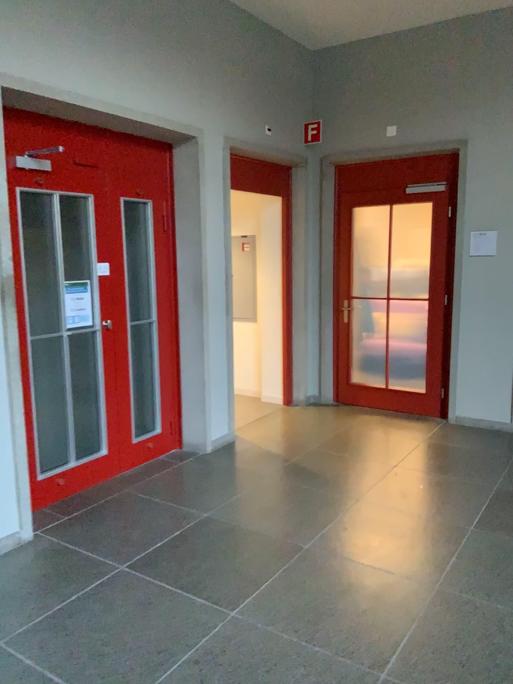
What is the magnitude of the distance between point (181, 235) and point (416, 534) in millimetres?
2594

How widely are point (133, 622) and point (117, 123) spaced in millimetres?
2851

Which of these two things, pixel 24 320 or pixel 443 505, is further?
pixel 443 505

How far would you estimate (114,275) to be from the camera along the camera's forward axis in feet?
12.9

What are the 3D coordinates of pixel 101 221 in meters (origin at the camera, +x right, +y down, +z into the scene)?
(-1.02, -0.75, 3.79)

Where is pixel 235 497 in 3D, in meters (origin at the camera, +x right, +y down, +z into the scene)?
(-0.13, 1.04, 3.66)

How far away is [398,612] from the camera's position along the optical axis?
248 cm

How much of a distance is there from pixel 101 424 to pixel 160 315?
95 cm

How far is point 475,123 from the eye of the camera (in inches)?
188

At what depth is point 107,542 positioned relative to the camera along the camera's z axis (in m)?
3.08

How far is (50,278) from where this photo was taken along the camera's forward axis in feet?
11.5

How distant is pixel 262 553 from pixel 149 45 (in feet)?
10.5

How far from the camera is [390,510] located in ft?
11.3

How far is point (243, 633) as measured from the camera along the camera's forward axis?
2.37 meters

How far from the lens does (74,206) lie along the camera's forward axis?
3604 mm

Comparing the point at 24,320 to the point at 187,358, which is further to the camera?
the point at 187,358

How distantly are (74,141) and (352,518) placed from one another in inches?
113

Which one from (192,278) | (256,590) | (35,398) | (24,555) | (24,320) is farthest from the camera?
(192,278)

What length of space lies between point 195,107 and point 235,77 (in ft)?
2.13

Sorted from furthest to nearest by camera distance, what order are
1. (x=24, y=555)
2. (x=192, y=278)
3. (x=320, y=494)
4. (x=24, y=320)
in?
(x=192, y=278) → (x=320, y=494) → (x=24, y=320) → (x=24, y=555)

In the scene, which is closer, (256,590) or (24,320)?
(256,590)

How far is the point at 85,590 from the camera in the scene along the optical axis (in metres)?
2.65

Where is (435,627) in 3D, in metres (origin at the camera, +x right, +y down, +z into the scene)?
(0.75, 1.23, 2.38)
